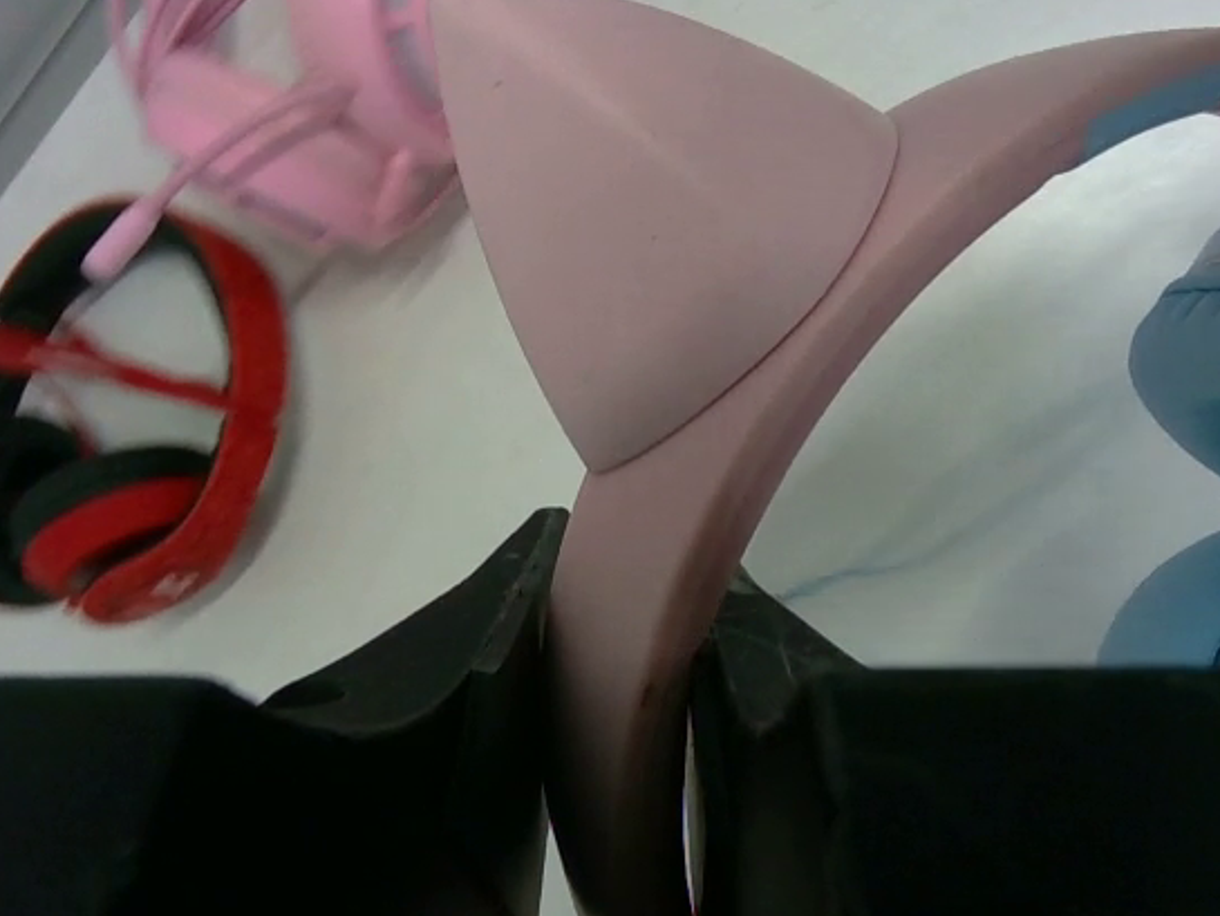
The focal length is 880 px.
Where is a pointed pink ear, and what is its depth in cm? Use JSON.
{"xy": [672, 187], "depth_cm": 8.5}
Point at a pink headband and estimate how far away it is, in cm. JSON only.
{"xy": [710, 227], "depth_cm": 8.4}
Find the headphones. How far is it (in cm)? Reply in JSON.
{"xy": [45, 518], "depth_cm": 34.7}
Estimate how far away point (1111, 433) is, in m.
0.317
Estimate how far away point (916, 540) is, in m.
0.337
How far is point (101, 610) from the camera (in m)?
0.363
